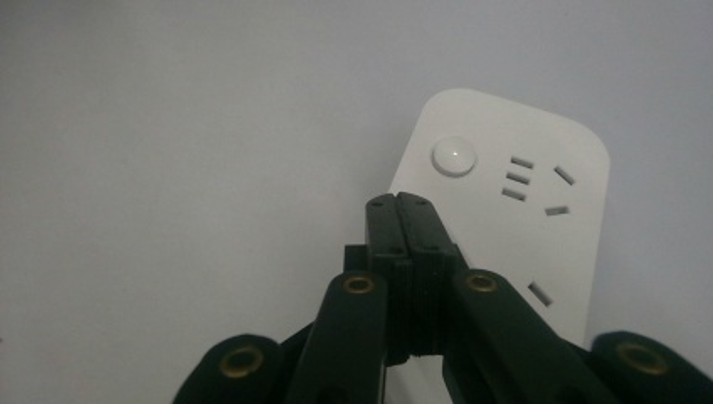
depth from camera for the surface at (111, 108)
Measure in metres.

The surface at (111, 108) sits about 0.176 m away.

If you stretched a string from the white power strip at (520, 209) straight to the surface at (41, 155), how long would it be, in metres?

I'd say 0.205 m.

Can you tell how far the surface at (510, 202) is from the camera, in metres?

It's about 0.124 m away.

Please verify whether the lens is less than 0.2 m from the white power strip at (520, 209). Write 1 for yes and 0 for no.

1

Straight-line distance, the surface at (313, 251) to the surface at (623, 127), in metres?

It's about 0.155 m.

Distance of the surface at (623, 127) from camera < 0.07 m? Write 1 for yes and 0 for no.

0

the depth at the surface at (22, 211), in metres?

Maybe 0.154 m.

